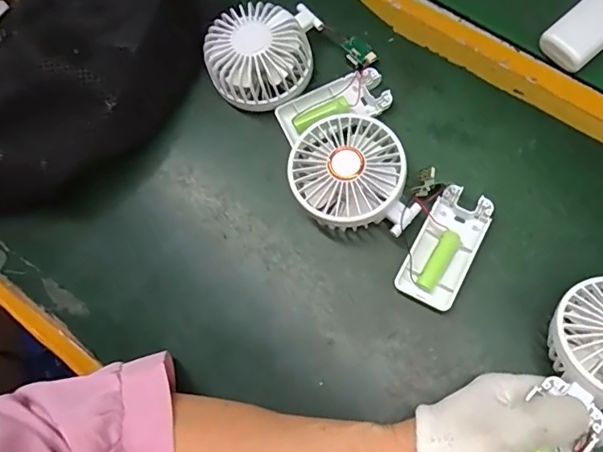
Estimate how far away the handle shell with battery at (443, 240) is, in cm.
39.0
